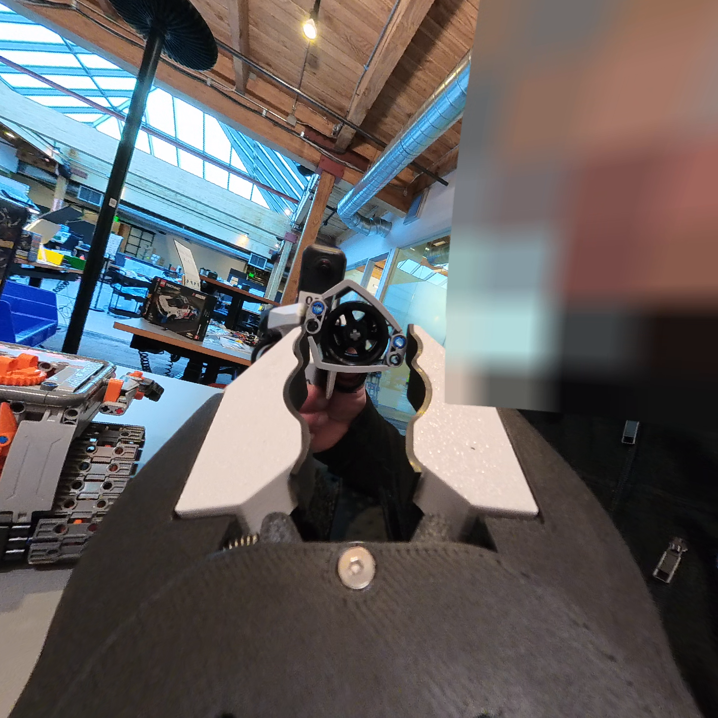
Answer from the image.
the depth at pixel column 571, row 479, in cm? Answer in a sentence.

The distance between the lens and pixel column 571, row 479 is 7cm.

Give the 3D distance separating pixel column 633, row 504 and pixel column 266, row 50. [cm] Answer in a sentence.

The direct distance between pixel column 633, row 504 and pixel column 266, row 50 works out to 455cm.

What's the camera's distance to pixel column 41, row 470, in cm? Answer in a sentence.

The camera sees pixel column 41, row 470 at a depth of 17cm.

